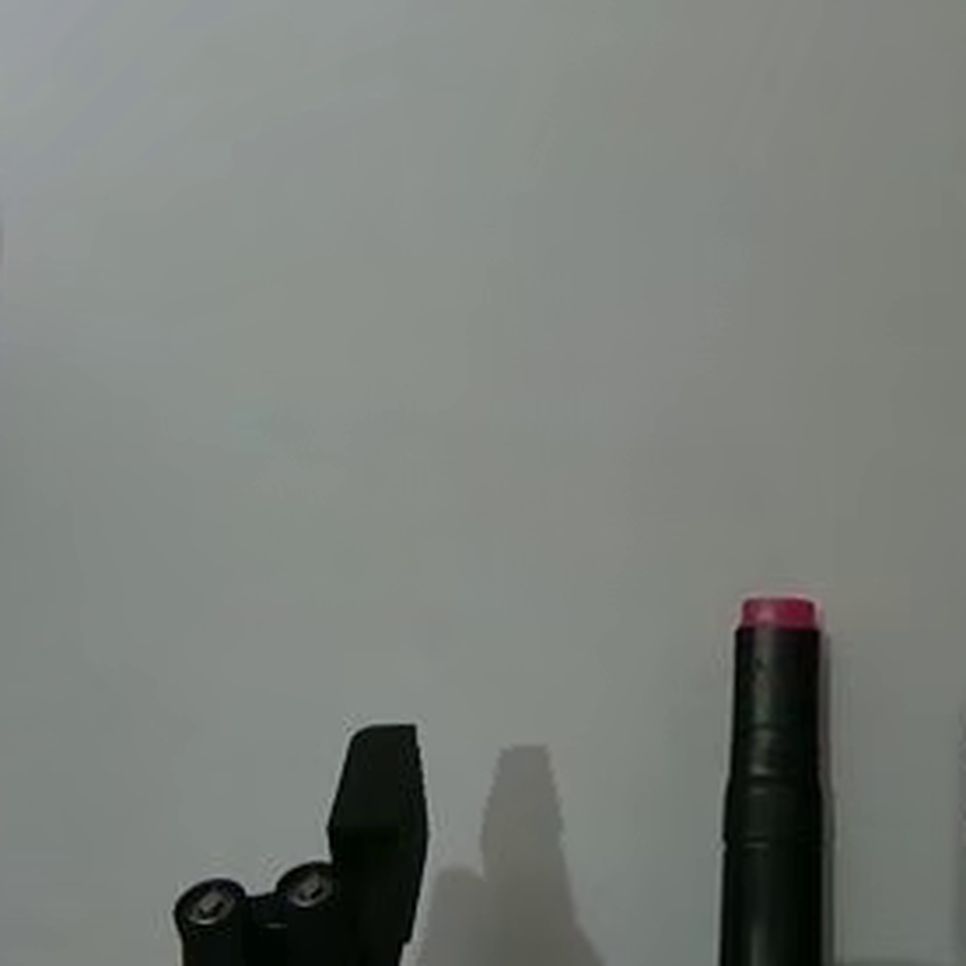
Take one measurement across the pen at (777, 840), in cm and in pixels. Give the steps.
Actual size ≈ 1.6 cm
Endpoints: (722, 840), (827, 840)
Apparent size = 827 − 722 = 105 px
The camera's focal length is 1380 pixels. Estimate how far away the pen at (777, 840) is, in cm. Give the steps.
Depth = focal length × actual size / apparent size = 1380 × 1.6 / 105 = 21.0 cm
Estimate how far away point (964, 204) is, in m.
0.263
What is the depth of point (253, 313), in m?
0.261
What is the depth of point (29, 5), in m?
0.293
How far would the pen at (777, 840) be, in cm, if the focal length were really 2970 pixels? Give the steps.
Depth = focal length × actual size / apparent size = 2970 × 1.6 / 105 = 45.3 cm
